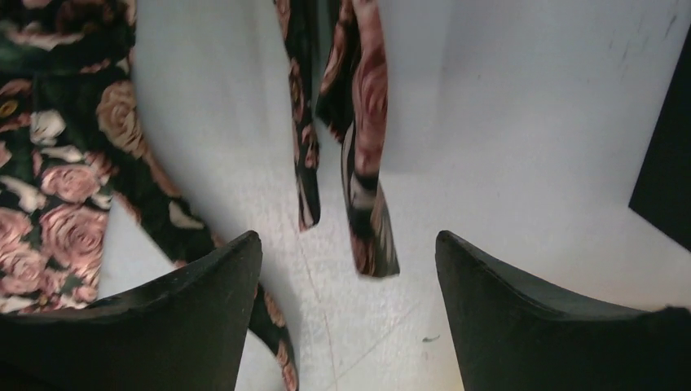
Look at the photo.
Between the spot at pixel [457, 202] and the spot at pixel [286, 85], what's closest to the camera?
The spot at pixel [286, 85].
Along the optical axis, what's the offset from the spot at pixel [508, 142] to the spot at pixel [609, 269]?
About 4.8 centimetres.
From the camera, how far is the spot at pixel [165, 124]?
About 15.4 centimetres.
